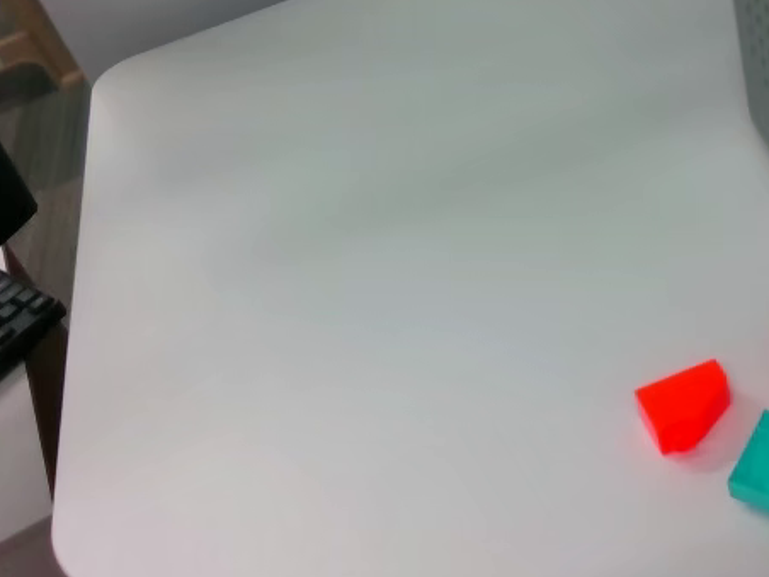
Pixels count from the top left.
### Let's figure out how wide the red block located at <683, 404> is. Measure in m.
About 0.023 m.

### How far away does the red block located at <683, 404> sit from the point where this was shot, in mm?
About 358 mm.

